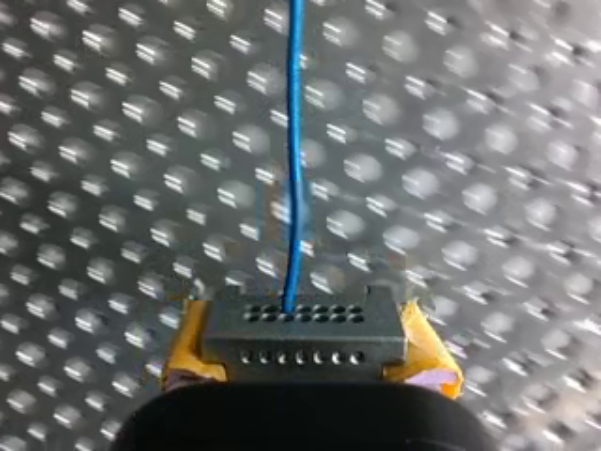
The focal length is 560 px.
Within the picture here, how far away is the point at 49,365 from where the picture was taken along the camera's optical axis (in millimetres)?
213

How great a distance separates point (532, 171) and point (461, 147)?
2.4 centimetres

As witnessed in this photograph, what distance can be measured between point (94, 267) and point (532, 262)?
0.152 m

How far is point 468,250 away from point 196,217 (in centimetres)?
9.4

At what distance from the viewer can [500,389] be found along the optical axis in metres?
0.192

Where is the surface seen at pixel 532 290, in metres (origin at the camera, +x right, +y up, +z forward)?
(0.076, -0.021, 0.187)

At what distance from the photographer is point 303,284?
0.645 feet

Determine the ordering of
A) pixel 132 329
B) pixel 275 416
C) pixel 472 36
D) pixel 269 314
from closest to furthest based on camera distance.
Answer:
1. pixel 275 416
2. pixel 269 314
3. pixel 472 36
4. pixel 132 329

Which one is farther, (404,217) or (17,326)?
(17,326)

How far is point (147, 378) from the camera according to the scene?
0.209 meters

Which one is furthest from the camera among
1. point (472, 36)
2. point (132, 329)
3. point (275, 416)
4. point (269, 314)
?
point (132, 329)

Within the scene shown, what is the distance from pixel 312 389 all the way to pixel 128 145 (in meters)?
0.143

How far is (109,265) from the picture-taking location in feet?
0.673

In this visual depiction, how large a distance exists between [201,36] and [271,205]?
0.200ft

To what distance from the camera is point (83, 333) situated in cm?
21.0

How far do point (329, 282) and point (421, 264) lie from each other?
0.032 m

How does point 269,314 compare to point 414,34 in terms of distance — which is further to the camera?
point 414,34

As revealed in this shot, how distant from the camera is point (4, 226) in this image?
0.685 feet

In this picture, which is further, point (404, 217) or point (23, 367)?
point (23, 367)

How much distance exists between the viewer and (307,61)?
187 millimetres

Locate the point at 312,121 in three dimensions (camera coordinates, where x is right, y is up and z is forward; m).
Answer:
(0.004, 0.035, 0.189)

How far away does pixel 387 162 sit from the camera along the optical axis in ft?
0.617

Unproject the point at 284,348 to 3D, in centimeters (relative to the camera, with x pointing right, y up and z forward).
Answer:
(-0.3, -2.5, 11.3)
